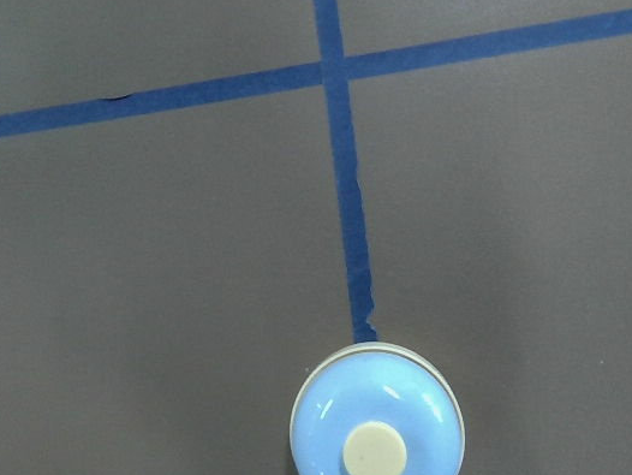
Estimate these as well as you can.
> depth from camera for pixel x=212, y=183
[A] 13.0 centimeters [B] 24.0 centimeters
B
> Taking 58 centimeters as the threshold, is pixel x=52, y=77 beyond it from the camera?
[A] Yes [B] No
B
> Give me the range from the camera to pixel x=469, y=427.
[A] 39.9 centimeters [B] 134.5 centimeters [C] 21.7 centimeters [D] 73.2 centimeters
C
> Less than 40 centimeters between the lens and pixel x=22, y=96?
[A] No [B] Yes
B
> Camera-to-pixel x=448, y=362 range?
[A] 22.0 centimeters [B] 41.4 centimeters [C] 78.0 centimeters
A
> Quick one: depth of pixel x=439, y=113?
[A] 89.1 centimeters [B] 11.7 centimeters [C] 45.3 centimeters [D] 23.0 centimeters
D
